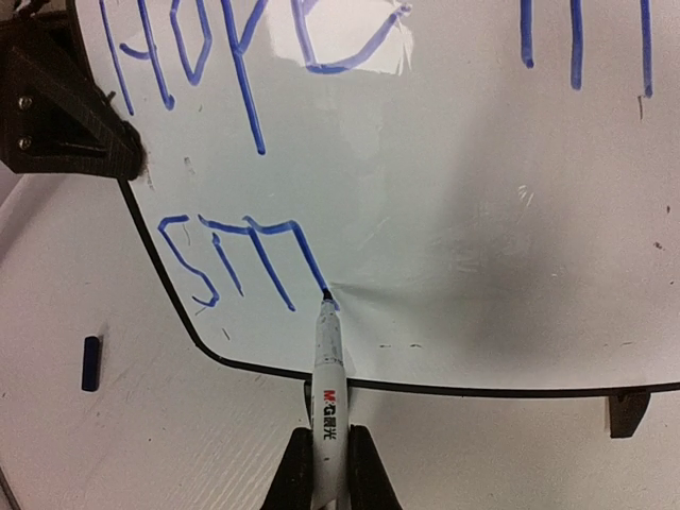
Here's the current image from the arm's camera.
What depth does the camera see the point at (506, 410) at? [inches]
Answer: It's roughly 6.6 inches from the lens.
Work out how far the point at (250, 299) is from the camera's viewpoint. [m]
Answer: 0.156 metres or so.
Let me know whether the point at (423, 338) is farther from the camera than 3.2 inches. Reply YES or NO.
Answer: YES.
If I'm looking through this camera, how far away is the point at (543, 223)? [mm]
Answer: Approximately 100 millimetres.
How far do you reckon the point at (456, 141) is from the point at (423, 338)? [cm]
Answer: It's about 7.9 centimetres.
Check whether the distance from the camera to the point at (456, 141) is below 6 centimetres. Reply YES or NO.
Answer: NO.
